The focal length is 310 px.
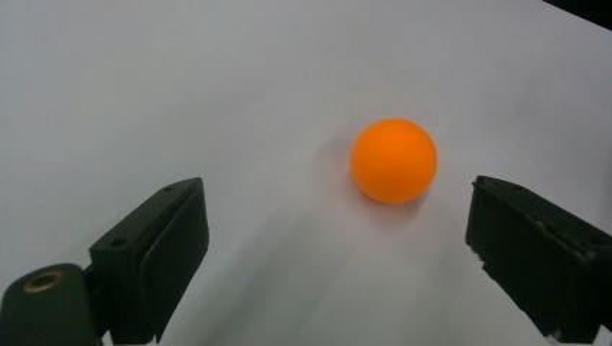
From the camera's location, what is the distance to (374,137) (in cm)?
13.7

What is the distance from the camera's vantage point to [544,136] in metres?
0.204

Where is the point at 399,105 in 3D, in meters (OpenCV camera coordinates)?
(0.059, -0.043, 0.199)

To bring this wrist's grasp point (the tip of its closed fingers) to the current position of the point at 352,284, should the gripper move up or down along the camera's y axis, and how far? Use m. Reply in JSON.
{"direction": "down", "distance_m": 0.040}

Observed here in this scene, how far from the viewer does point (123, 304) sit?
0.063 m

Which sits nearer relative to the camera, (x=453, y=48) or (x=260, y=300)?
(x=260, y=300)

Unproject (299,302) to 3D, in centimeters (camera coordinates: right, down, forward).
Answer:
(-0.3, 5.2, 12.7)

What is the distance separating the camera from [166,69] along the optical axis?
18.7 cm

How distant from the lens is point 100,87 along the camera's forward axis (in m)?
0.172

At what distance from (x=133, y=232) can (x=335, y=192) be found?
4.15 inches

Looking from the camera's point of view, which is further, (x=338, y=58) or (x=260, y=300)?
(x=338, y=58)

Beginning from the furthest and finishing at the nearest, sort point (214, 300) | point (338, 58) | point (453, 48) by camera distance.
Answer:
point (453, 48) → point (338, 58) → point (214, 300)

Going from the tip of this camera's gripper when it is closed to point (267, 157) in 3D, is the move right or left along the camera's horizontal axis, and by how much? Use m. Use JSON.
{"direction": "left", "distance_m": 0.030}

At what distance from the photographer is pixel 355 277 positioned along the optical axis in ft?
0.444

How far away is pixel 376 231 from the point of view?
0.149 m

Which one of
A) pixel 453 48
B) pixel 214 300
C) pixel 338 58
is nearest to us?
pixel 214 300

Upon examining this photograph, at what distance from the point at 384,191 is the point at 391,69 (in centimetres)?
11.6

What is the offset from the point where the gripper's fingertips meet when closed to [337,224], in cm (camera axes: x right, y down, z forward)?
(0.5, 1.7, 3.4)

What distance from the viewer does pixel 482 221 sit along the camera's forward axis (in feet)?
0.248

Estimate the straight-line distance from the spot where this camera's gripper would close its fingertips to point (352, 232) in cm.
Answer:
4.1

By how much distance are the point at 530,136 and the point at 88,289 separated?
0.239 meters

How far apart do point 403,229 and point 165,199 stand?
0.113 metres

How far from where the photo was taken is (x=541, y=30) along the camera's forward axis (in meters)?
0.279

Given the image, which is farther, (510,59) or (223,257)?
(510,59)

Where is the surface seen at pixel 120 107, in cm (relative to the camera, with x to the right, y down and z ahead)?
(-10.0, -3.5, 16.7)

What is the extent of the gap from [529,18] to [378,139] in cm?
26.7

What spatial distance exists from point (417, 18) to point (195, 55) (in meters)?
0.185
